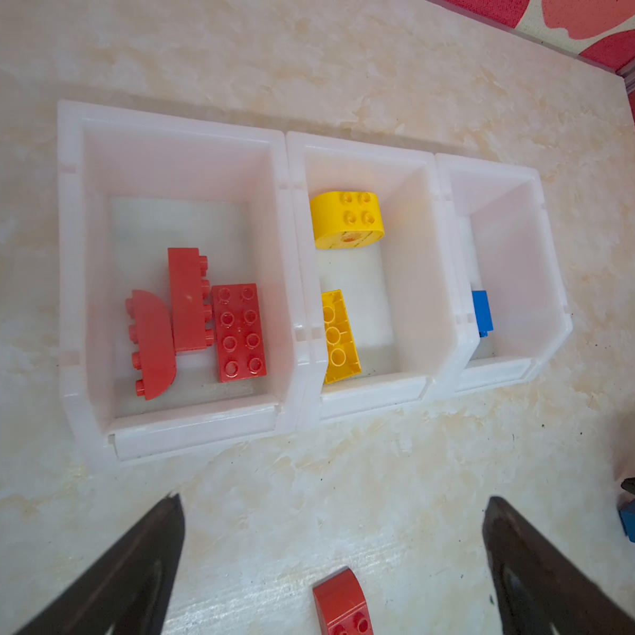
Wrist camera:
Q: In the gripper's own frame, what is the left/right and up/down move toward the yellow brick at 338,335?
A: 0.7 centimeters right, 5.3 centimeters down
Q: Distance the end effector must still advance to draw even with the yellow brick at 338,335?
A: 18.0 centimeters
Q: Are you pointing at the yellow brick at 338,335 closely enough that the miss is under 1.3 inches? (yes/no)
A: no
